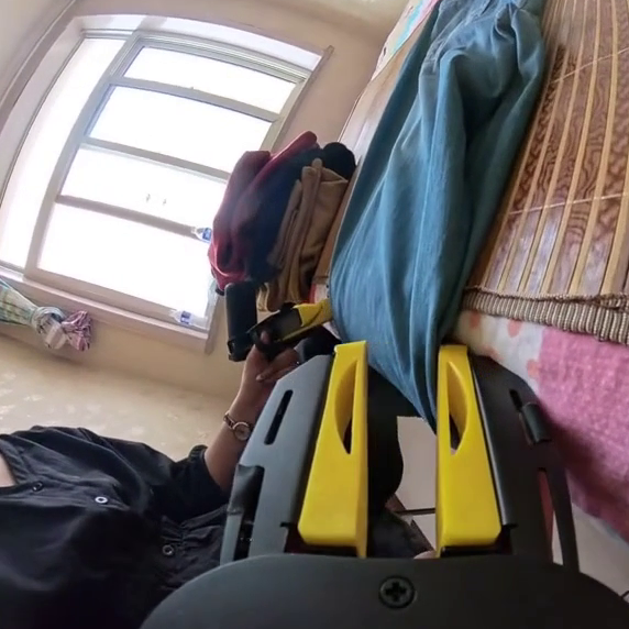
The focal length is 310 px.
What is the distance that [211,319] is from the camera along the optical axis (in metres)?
1.643

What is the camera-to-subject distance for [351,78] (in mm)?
1542

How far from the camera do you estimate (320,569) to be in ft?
0.143

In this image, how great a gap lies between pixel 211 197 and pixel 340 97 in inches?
35.84

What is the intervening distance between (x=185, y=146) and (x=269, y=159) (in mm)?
1474

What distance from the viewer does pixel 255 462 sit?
0.248ft

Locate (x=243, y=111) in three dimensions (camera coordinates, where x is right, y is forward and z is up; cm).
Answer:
(-48.7, 168.0, 121.1)

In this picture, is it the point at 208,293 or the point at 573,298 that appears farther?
the point at 208,293

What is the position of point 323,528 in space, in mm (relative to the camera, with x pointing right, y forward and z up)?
(0, 56, -45)

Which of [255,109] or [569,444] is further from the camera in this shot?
[255,109]

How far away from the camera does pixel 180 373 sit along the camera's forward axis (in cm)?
165.0

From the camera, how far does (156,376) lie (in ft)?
5.379

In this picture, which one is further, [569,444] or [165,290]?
[165,290]

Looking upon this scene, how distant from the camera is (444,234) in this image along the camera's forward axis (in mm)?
130

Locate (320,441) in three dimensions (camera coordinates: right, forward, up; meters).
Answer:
(0.001, 0.077, -0.033)

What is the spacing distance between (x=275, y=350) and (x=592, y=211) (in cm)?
36.2

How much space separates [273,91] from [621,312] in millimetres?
2187

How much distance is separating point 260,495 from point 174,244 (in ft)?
6.222

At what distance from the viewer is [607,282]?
6.3 cm

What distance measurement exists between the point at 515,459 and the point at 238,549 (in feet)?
0.230

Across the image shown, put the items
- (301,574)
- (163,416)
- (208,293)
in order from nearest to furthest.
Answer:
(301,574), (163,416), (208,293)

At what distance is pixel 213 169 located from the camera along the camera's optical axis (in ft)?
5.567

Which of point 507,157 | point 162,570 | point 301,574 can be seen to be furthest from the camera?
point 162,570
